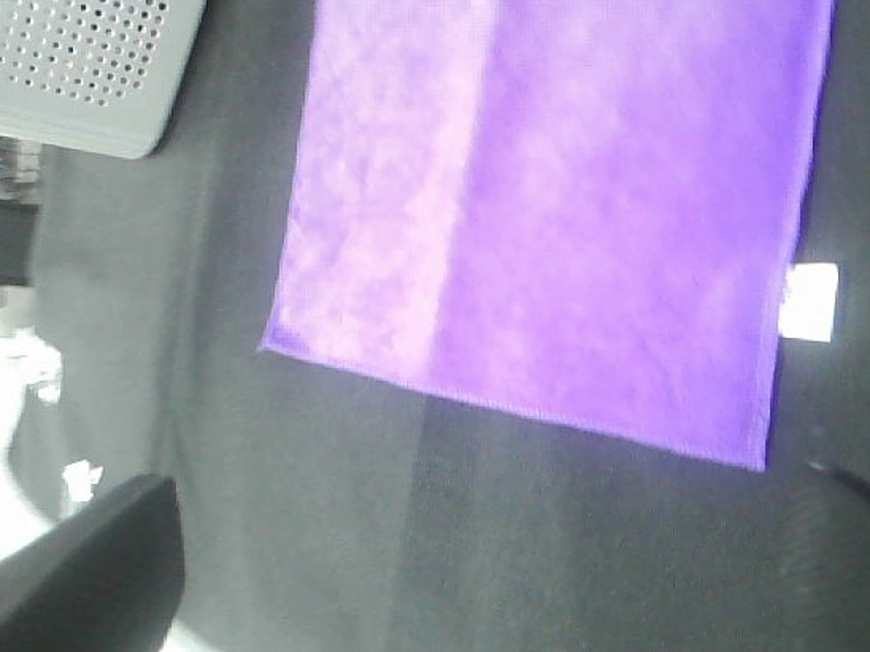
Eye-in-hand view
Measured left/right from the fingertips, the tag at (812, 284) sits 12 centimetres right.
The fingertips would come level with the tag at (812, 284) after a forward move of 15 centimetres.
Horizontally, the towel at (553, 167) is offset from the gripper to the right.
The towel lies at roughly 34 centimetres from the camera.
